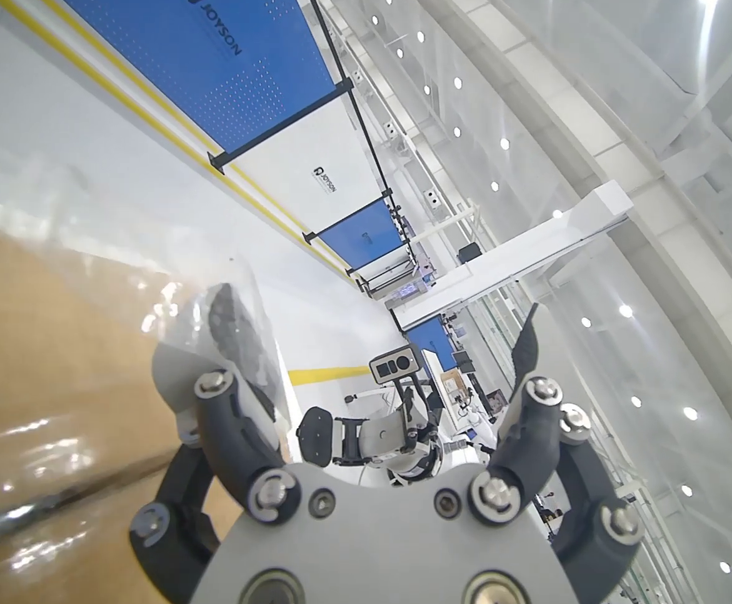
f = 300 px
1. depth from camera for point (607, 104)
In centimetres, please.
That's 410.1 centimetres.
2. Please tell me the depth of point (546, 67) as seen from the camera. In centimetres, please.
It's about 464.8 centimetres away.
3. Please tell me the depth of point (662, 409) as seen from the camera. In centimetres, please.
Close to 470.4 centimetres.
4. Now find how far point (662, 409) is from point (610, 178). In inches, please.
About 162.1 inches, straight-line.
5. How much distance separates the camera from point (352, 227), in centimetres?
It's 340.6 centimetres away.
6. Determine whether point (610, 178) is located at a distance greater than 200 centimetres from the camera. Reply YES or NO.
YES
